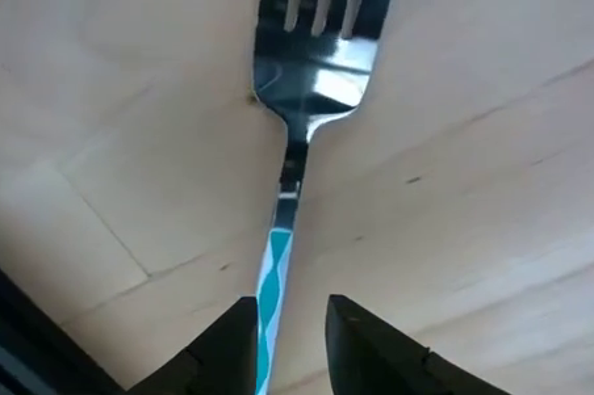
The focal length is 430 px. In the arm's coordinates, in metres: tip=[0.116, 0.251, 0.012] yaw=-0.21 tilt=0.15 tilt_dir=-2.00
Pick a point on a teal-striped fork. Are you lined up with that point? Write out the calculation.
Teal-striped fork: at (288, 197)
Where the gripper would land: (285, 266)
Error right in the picture ≈ 0.001 m
Error up in the picture ≈ 0.022 m
Picture right, in the arm's axes = (cos(yaw), sin(yaw)) = (cos(-0.21), sin(-0.21)) = (0.978, -0.208)
Picture up, in the arm's axes = (-sin(yaw), cos(yaw)) = (0.208, 0.978)
Move = error right · picture right + error up · picture up = 0.001 · (0.978, -0.208) + 0.022 · (0.208, 0.978) = (0.006, 0.021) m
Target = tip + move = (0.116, 0.251) + (0.006, 0.021) = (0.122, 0.272) m
Length of the move = √(0.006² + 0.021²) = 0.022 m
Lined up (within 0.02 m)? 0.022 ≥ 0.02, so no
